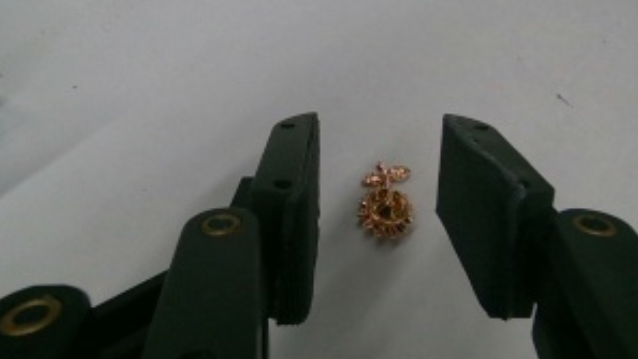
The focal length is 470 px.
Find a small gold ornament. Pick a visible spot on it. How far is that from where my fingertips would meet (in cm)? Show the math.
Where the fingertips would meet: at (387, 181), depth ≈ 11.4 cm
Small gold ornament: at (383, 205), depth ≈ 12.4 cm
Ahead = object depth − fingertip depth = 12.4 − 11.4 = 1.0 cm
Right of the fingertips ≈ 0.0 cm
Down from the fingertips ≈ 0.7 cm
Total distance = √(ahead² + right² + down²) = √(1.0² + 0.0² + 0.7²) = 1.2 cm
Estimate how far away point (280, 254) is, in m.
0.075
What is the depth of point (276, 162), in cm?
8.4
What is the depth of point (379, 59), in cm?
14.7
